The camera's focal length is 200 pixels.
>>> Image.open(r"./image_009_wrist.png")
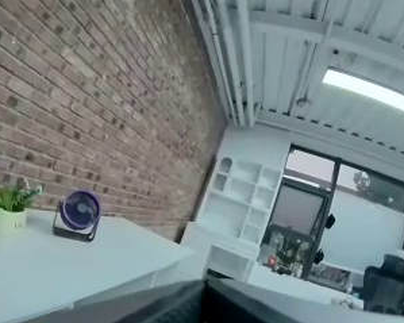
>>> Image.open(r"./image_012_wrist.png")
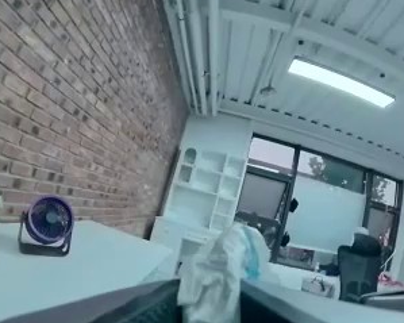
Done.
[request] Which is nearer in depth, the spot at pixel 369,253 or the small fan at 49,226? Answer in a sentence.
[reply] The closer one is the small fan at 49,226.
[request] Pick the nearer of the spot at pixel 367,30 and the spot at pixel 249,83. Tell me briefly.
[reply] The spot at pixel 367,30, it seems.
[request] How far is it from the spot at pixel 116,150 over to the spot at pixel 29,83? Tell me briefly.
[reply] About 85 cm, straight-line.
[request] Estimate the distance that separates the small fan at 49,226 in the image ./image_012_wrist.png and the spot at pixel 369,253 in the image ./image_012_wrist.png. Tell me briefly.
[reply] Around 213 cm.
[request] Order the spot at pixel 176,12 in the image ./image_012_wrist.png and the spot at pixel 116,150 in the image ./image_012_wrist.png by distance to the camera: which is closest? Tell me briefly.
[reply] Looks like the spot at pixel 116,150 in the image ./image_012_wrist.png.
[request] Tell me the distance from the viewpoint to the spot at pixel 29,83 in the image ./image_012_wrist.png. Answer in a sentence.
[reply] The camera is 63 cm from the spot at pixel 29,83 in the image ./image_012_wrist.png.
